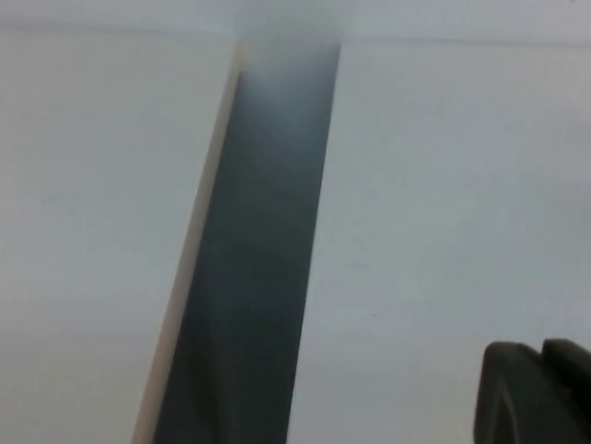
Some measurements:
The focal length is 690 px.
I need to know which is nearer the camera, the spot at column 239, row 37 or the spot at column 45, row 207.
The spot at column 45, row 207
what's the gap in depth from the spot at column 152, row 199 to the spot at column 197, row 115
About 3.2 inches
how far away is the spot at column 68, row 384 from the camera in this shot
About 12.2 inches
Give me the range from the camera to the spot at column 443, row 249.
About 14.9 inches
Would you say the spot at column 409, row 256 sits under 7 inches away from the camera? Reply YES or NO.
NO
